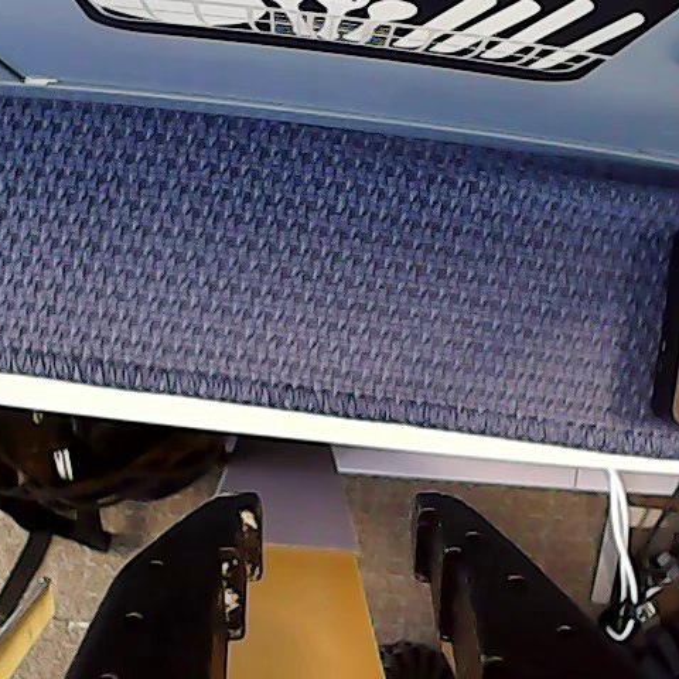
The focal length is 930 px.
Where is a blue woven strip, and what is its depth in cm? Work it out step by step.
Position in the image: (354, 275)
Edge pixels: (279, 407), (314, 128)
Size in the image = √((314 − 279)² + (407 − 128)²) = 281 px
Actual size ≈ 9.7 cm
Depth = focal length × actual size / size in the image = 930 × 9.7 / 281 = 32.1 cm
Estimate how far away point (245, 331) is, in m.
0.318
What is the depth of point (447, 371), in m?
0.322
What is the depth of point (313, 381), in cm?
32.1
